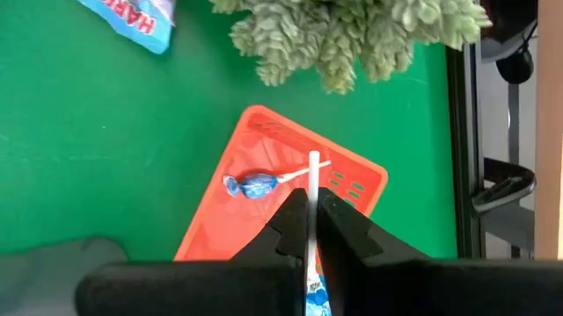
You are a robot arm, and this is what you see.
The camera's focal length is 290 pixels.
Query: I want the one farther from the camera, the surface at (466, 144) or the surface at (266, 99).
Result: The surface at (466, 144).
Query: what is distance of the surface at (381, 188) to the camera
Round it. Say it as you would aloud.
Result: Eight inches.
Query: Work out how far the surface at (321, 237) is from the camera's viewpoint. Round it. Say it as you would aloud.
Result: Four inches.
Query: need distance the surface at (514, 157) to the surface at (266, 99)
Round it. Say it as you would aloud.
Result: Eleven inches.
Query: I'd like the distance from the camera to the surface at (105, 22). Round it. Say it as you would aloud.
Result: Seven inches.
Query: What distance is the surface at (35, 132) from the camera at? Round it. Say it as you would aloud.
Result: Seven inches.
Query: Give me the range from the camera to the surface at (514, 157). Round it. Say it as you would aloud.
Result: Twelve inches.
